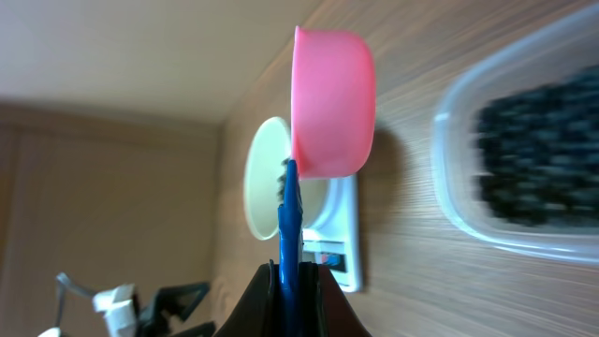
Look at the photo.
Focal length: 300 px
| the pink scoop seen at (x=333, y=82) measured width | 4 cm. |
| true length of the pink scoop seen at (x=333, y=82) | 7 cm. |
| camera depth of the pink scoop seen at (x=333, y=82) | 13 cm. |
